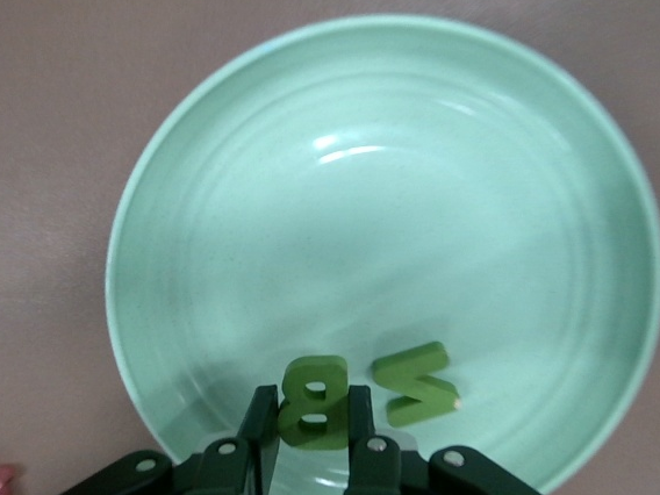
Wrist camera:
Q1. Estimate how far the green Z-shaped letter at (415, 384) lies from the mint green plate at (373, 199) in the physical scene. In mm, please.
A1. approximately 78 millimeters

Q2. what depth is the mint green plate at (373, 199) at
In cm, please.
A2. approximately 17.5 centimeters

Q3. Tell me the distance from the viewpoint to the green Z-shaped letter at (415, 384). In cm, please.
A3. approximately 18.5 centimeters

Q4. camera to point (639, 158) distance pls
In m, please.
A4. approximately 0.173 meters

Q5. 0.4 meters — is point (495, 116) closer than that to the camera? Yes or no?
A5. yes

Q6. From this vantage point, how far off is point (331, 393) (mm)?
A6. approximately 150 millimeters

